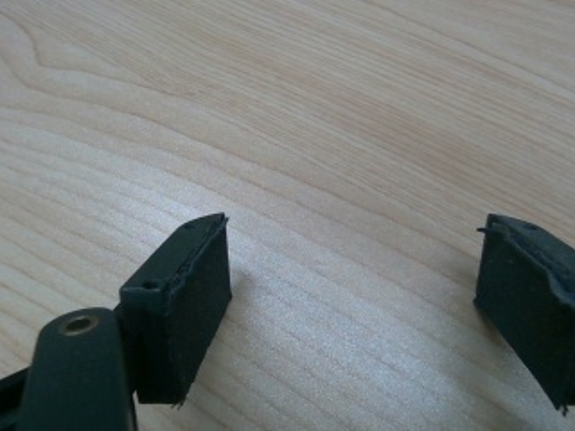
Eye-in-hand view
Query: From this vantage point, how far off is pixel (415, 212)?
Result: 11.4 centimetres
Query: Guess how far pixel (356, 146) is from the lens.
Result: 12.9 centimetres
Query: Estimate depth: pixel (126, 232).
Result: 12.0 centimetres
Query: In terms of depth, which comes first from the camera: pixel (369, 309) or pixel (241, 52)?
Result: Pixel (369, 309)
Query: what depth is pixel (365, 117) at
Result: 13.4 centimetres
